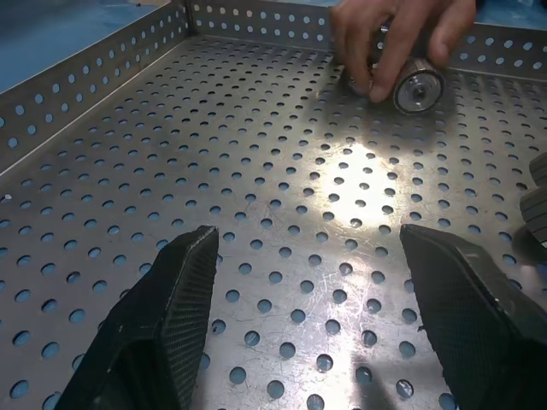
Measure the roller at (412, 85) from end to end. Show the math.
Physical size ≈ 3.8 cm
Edge pixels: (397, 76), (438, 101)
Apparent size = √((438 - 397)² + (101 - 76)²) = 48 px
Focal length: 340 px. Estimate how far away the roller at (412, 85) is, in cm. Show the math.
Distance = focal length × physical size / apparent size = 340 × 3.8 / 48 = 26.9 cm
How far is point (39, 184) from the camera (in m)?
0.210
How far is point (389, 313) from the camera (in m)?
0.151
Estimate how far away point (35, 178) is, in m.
0.214
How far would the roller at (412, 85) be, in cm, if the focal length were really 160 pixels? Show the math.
Distance = focal length × physical size / apparent size = 160 × 3.8 / 48 = 12.7 cm
